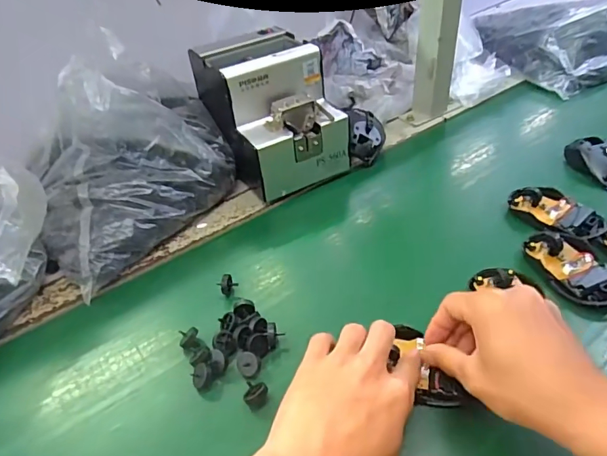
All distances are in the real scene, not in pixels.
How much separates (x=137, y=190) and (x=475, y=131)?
47.1 cm

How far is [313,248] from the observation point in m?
0.56

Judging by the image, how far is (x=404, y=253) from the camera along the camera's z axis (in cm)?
59.4

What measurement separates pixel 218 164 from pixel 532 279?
0.36 m

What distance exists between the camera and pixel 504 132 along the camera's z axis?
64.2 centimetres

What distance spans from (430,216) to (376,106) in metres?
0.19

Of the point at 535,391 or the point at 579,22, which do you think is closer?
the point at 535,391

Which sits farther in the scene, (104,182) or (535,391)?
(104,182)

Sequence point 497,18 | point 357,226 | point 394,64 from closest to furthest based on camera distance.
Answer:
point 357,226
point 394,64
point 497,18

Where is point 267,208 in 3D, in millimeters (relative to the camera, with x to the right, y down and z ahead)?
(-44, -24, 548)

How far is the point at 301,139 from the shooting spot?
1.705 feet

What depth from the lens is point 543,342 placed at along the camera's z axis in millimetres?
269

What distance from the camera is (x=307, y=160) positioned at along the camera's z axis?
1.775ft

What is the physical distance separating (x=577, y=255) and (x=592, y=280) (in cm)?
3.7

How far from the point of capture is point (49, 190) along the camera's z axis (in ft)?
1.60

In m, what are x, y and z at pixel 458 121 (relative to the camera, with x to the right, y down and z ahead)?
(0.233, -0.160, 0.682)

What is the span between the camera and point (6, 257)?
396mm

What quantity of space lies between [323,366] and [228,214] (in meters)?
0.29

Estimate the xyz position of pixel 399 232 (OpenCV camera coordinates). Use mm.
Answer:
(126, 6, 596)

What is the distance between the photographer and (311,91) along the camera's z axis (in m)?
0.56

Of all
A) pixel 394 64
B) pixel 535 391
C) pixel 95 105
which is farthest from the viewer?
pixel 394 64

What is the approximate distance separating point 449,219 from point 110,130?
42.1 centimetres

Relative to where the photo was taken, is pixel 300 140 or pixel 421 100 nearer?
pixel 300 140
